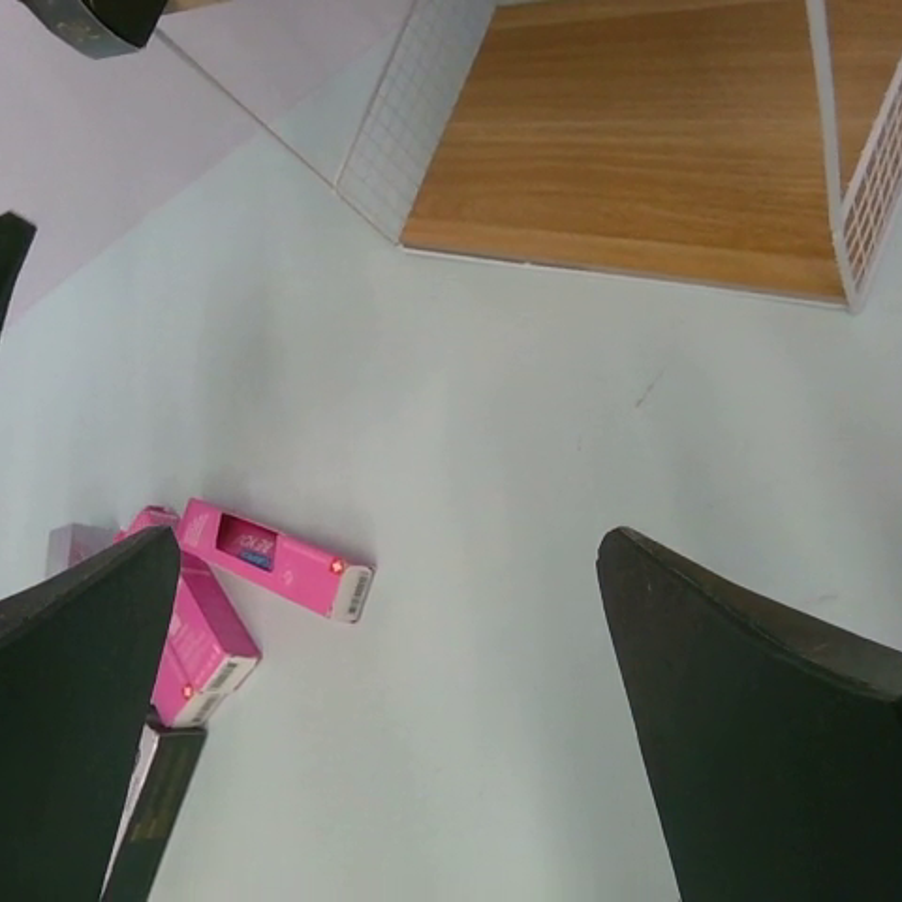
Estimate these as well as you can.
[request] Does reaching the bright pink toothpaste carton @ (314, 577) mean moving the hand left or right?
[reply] That's left.
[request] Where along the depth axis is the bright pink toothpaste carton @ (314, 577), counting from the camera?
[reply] The bright pink toothpaste carton @ (314, 577) sits about 45.7 cm away.
